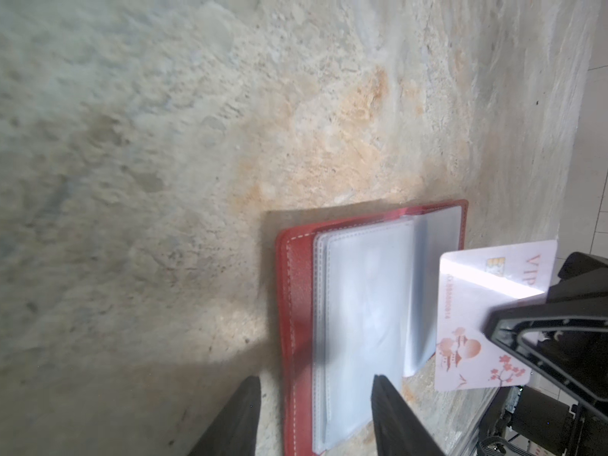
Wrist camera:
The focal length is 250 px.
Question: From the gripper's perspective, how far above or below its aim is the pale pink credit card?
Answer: Up: 0.010 meters

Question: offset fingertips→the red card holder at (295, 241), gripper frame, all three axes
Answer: Left: 0.007 meters, up: 0.046 meters, forward: 0.022 meters

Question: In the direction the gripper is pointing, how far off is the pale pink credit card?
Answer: 0.052 meters

